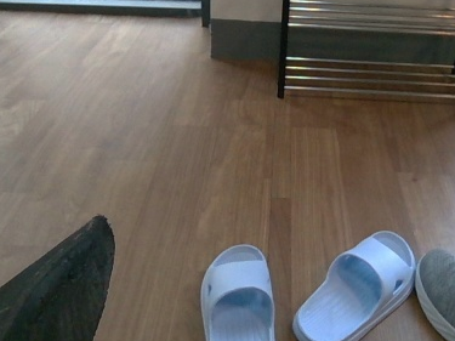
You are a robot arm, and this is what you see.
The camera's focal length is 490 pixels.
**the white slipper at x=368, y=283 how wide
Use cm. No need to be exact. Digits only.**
10

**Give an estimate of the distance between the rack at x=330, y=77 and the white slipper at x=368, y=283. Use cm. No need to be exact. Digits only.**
72

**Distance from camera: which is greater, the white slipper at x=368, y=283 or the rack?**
rack

